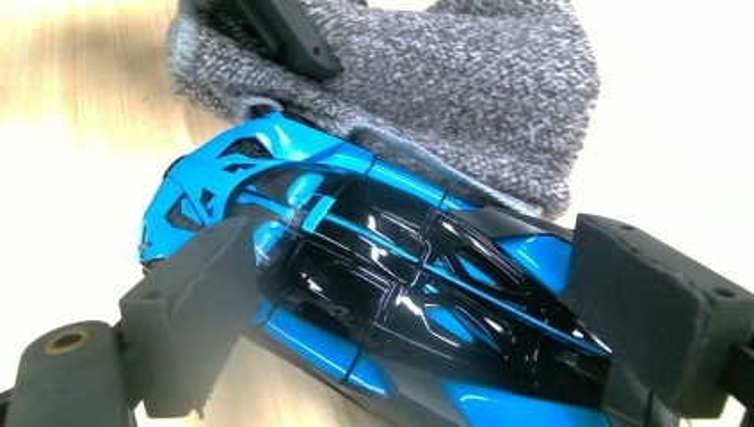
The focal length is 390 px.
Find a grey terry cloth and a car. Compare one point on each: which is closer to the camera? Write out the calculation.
Grey terry cloth: at (461, 93), depth ≈ 12.0 cm
Car: at (411, 274), depth ≈ 8.4 cm
Compare the depths: 8.4 < 12.0
Closer to the camera: car
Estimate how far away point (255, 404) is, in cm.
11.0
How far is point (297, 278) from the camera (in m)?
0.09
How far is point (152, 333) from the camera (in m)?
0.06
